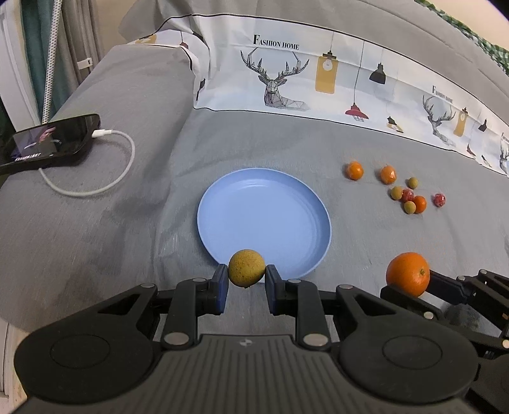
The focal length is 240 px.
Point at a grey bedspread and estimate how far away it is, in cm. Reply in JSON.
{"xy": [111, 229], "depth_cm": 20.4}
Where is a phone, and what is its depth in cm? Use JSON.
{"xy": [51, 142], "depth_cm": 18.7}
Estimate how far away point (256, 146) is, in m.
0.47
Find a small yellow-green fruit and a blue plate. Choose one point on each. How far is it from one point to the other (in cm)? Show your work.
Small yellow-green fruit: at (247, 268), depth ≈ 14.0 cm
Blue plate: at (264, 210), depth ≈ 37.3 cm
Difference in the image plane ≈ 4.5 cm
Depth difference = 37.3 - 14.0 = 23.3 cm
Total distance = √(difference in the image plane² + depth difference²) = √(4.5² + 23.3²) = 23.7 cm
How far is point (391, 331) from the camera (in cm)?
5.6
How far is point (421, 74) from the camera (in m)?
0.52
